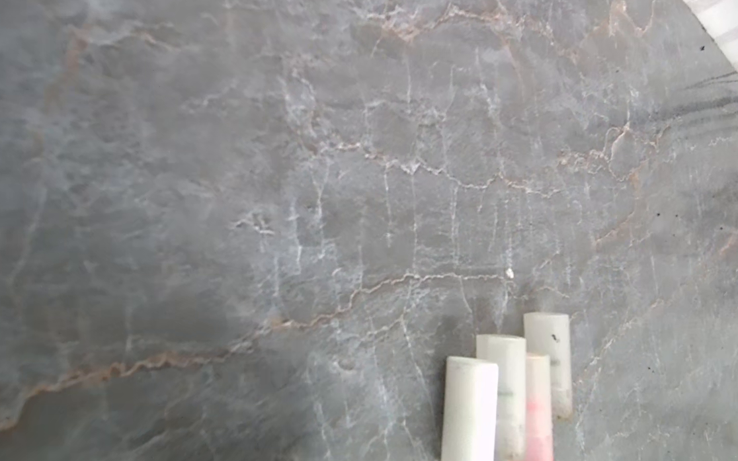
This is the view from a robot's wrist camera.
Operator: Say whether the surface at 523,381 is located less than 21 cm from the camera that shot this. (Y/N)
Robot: Y
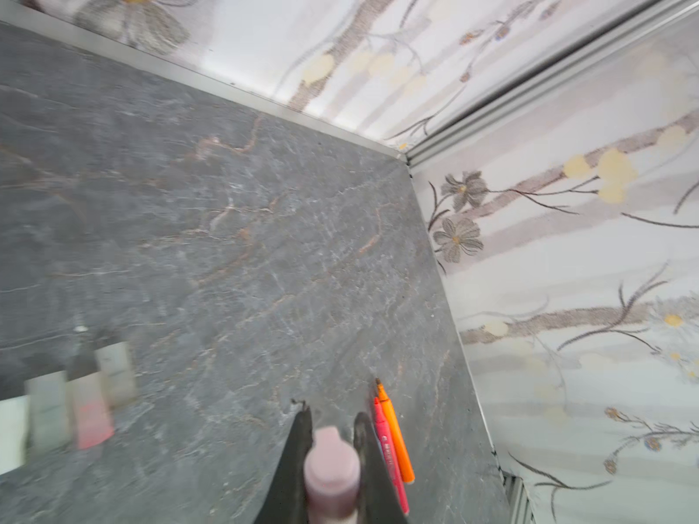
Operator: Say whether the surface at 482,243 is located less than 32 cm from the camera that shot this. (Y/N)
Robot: N
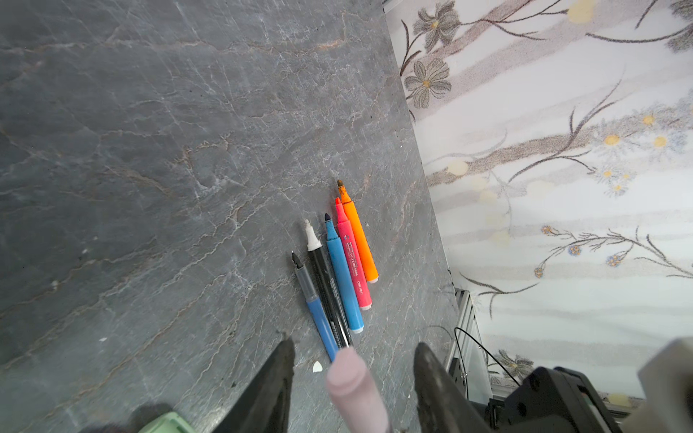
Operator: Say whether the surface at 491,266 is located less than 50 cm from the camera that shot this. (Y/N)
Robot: N
